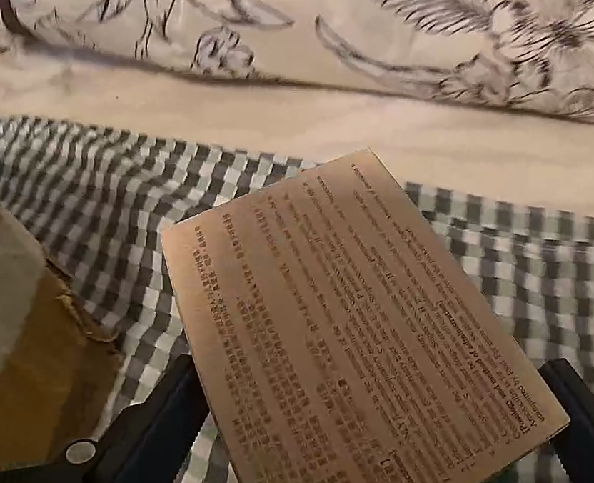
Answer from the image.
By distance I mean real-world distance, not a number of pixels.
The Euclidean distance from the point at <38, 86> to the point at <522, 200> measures 46.8 centimetres.
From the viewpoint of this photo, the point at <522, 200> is 24.4 centimetres away.
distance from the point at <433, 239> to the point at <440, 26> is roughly 19.6 centimetres
